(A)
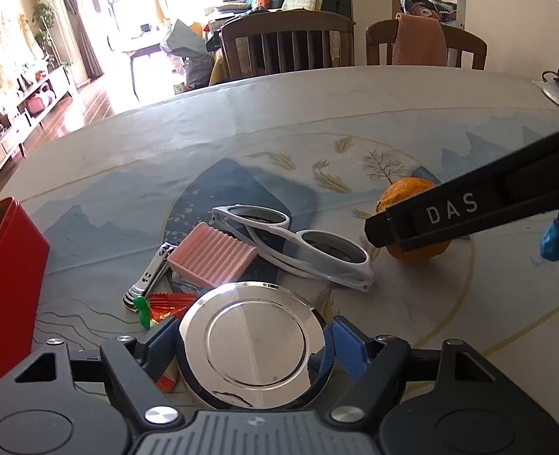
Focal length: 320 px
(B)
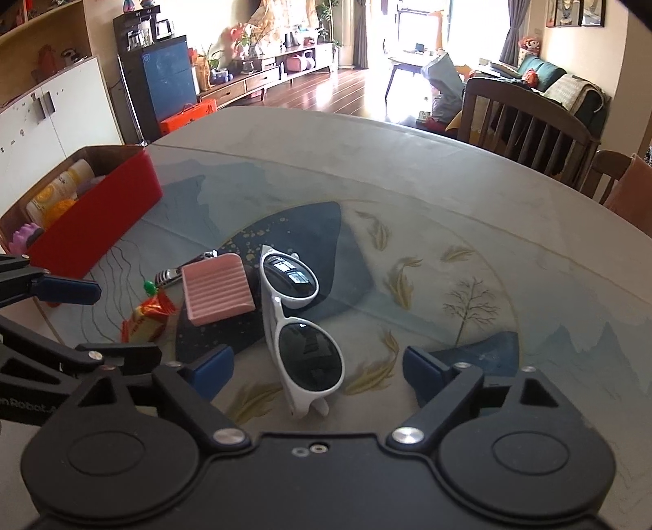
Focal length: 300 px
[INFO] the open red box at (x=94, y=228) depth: 22.7 centimeters
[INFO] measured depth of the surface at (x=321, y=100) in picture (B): 272.5 centimeters
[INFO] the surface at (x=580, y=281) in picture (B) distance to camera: 21.0 centimeters
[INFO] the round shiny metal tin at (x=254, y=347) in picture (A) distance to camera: 13.3 centimeters
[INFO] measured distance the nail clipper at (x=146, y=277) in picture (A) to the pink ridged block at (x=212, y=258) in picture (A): 5.5 centimeters
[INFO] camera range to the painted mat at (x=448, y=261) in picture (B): 22.9 centimeters
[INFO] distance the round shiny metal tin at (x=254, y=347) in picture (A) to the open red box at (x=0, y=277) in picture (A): 19.1 centimeters
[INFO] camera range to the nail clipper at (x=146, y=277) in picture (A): 20.4 centimeters
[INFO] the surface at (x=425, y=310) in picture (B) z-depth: 20.1 centimeters
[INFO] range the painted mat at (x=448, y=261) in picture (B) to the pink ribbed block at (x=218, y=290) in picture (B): 17.5 centimeters
